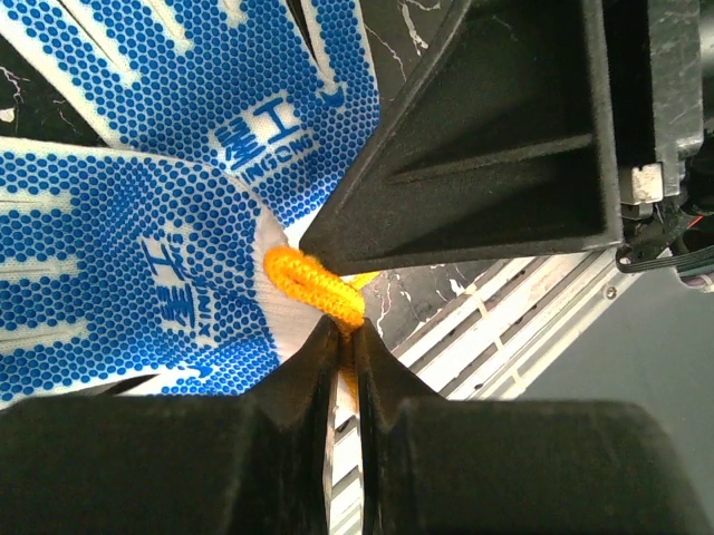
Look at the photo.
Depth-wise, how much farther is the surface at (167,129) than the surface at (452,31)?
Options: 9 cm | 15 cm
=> 9 cm
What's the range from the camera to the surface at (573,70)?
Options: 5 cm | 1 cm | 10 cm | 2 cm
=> 10 cm
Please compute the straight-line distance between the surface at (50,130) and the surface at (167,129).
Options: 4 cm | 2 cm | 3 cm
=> 4 cm
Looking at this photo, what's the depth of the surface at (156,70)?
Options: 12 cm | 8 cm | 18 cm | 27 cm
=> 18 cm
